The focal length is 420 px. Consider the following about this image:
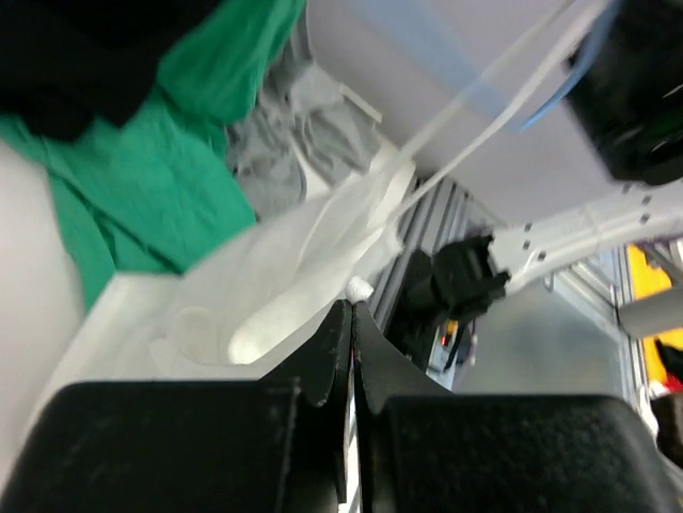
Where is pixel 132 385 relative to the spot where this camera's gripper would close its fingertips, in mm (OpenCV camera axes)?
(-19, -8, -114)

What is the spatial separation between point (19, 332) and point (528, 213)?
756 mm

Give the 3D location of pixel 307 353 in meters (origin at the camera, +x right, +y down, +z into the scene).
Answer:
(-0.009, 0.022, 0.097)

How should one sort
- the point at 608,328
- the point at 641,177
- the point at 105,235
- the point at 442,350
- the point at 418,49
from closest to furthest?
1. the point at 641,177
2. the point at 105,235
3. the point at 442,350
4. the point at 418,49
5. the point at 608,328

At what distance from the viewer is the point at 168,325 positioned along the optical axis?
37.6cm

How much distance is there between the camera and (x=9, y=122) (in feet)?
1.269

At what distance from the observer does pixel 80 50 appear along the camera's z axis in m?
0.330

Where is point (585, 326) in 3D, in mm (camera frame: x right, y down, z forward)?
(463, 134, 803)

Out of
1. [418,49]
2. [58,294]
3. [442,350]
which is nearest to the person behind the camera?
[58,294]

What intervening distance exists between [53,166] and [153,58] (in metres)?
0.150

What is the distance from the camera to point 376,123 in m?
0.699

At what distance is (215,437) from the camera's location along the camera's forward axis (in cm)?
3.2

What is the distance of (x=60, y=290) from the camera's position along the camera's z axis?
14.12 inches

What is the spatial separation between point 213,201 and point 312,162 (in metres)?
0.203

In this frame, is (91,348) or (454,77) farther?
(454,77)

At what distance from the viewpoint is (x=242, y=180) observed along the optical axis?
46.4 centimetres

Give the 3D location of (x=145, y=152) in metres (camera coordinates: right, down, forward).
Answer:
(-0.199, -0.104, 0.410)

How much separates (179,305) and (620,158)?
0.361 m

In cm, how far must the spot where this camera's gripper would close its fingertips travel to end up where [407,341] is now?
39.5

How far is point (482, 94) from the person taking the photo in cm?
64.5

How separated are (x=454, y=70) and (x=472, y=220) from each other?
0.852 feet

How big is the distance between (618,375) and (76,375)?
0.874m

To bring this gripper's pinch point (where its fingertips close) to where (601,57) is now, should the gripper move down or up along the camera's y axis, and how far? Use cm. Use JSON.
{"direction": "up", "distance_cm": 12.0}

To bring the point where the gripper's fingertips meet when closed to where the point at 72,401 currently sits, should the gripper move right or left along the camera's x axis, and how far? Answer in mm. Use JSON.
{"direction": "left", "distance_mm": 24}

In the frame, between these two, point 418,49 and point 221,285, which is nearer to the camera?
point 221,285

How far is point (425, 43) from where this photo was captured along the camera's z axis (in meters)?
0.621

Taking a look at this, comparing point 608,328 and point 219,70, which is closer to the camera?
point 219,70
